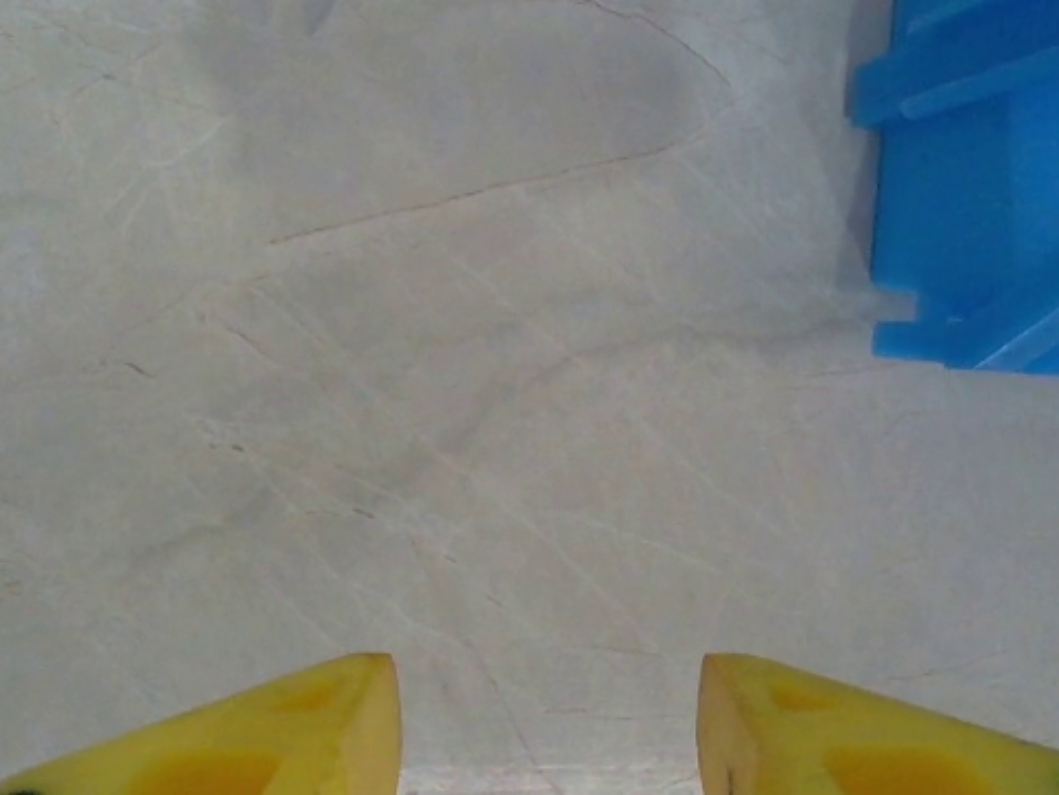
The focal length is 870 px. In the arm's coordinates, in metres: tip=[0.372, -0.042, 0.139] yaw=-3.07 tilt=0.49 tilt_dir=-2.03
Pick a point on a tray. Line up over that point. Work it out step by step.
Tray: pixel (1042, 171)
Spot straight below the gripper: (413, 506)
Offset right in the picture ≈ 0.110 m
Offset up in the picture ≈ 0.070 m
Picture right, in the arm's axes = (cos(yaw), sin(yaw)) = (cos(-3.07), sin(-3.07)) = (-0.997, -0.072)
Picture up, in the arm's axes = (-sin(yaw), cos(yaw)) = (0.072, -0.997)
Move = offset right × picture right + offset up × picture up = 0.110 × (-0.997, -0.072) + 0.070 × (0.072, -0.997) = (-0.105, -0.078) m
Target = tip + move = (0.372, -0.042) + (-0.105, -0.078) = (0.267, -0.120) m
Distance to move = √((-0.105)² + (-0.078)²) = 0.131 m
Lined up to begin with (within 0.02 m)? 0.131 ≥ 0.02, so no
